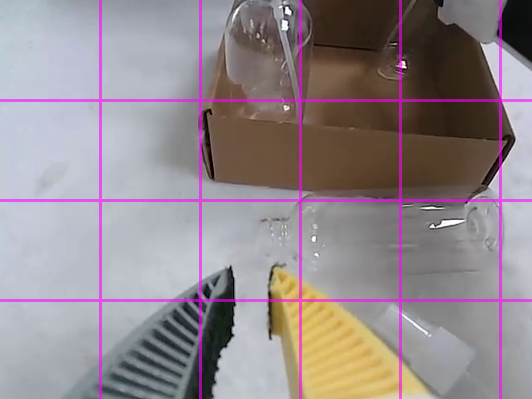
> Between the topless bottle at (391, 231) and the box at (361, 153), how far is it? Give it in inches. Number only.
1.7
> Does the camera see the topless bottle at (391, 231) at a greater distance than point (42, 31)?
nope
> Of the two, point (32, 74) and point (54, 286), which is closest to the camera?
point (54, 286)
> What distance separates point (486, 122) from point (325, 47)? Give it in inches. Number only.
5.6
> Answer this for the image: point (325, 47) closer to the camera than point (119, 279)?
nope
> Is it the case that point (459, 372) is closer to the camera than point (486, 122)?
yep
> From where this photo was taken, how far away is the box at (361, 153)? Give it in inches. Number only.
8.5
